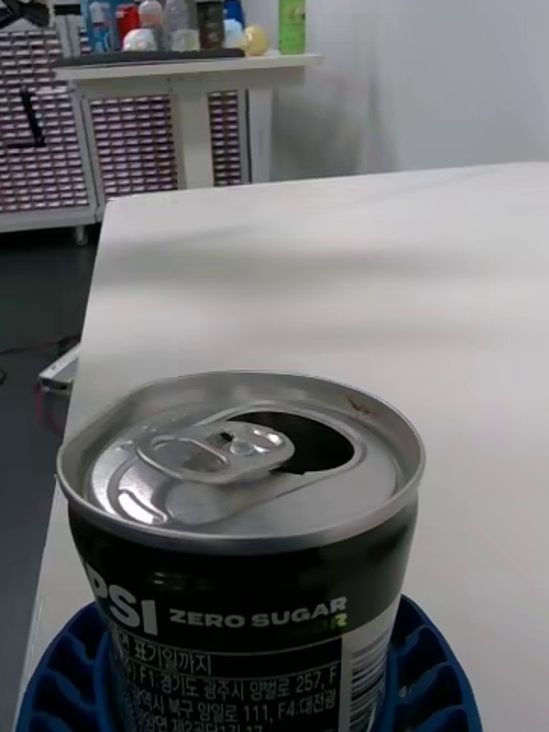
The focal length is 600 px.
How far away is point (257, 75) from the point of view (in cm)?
146.4

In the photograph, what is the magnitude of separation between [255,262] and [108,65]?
41.77 inches

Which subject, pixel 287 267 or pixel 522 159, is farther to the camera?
pixel 522 159

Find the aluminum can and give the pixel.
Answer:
(237,585)

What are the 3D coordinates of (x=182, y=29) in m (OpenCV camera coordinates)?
(-0.236, -0.861, 1.565)

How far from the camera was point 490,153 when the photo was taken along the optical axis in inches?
40.21

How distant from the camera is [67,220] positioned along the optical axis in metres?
3.118

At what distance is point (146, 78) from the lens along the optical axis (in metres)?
1.388

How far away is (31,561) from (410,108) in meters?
1.285

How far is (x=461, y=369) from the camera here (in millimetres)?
350

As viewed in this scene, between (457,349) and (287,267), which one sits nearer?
(457,349)

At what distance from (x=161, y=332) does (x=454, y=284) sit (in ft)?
0.743

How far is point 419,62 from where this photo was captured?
48.89 inches

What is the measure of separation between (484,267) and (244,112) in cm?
279.5

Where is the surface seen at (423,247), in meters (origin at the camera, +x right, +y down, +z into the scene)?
(0.132, -0.104, 0.544)

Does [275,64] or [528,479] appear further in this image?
[275,64]

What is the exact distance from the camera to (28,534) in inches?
53.36

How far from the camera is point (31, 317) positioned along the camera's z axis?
96.32 inches
